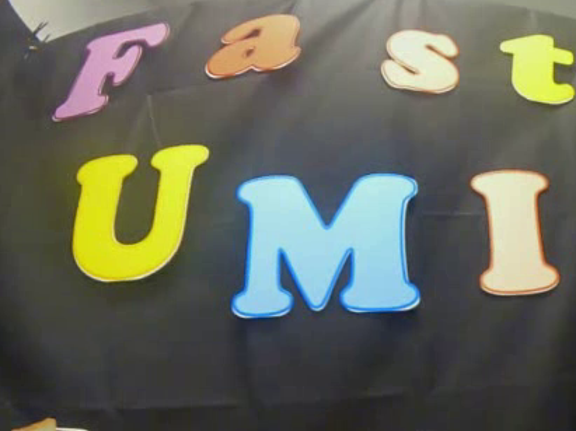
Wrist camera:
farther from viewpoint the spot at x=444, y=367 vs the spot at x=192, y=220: the spot at x=192, y=220
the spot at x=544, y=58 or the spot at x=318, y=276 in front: the spot at x=318, y=276
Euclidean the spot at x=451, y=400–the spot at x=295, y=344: 322 mm
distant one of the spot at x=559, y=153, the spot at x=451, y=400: the spot at x=559, y=153
